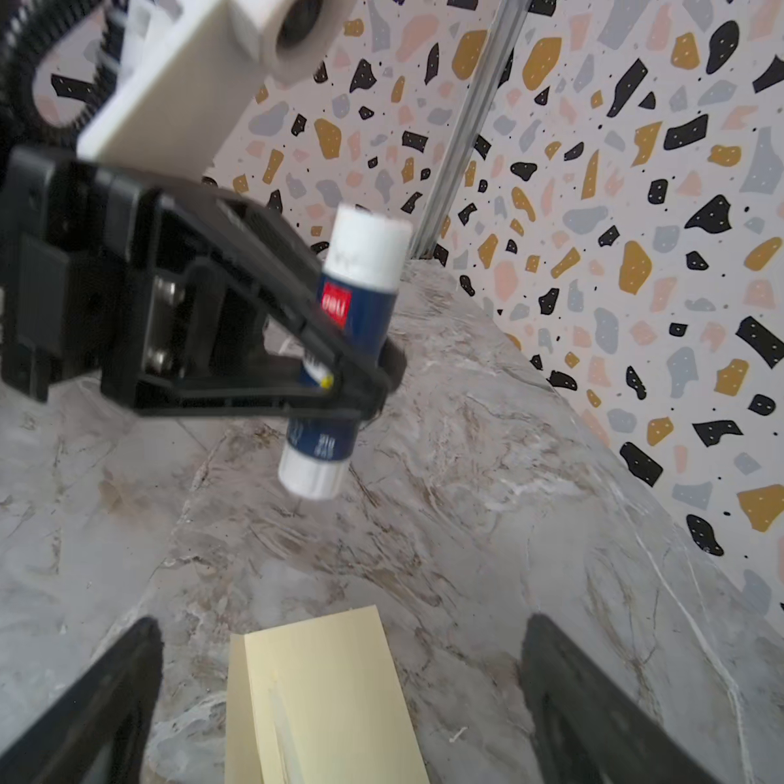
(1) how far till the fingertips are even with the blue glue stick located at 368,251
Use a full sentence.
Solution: Ignoring sideways offset, the blue glue stick located at 368,251 is ahead of the fingertips along the gripper's axis by 66 millimetres.
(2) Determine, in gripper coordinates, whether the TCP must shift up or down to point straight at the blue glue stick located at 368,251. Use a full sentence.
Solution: In the gripper frame, pointing straight at the blue glue stick located at 368,251 requires the gripper to move up.
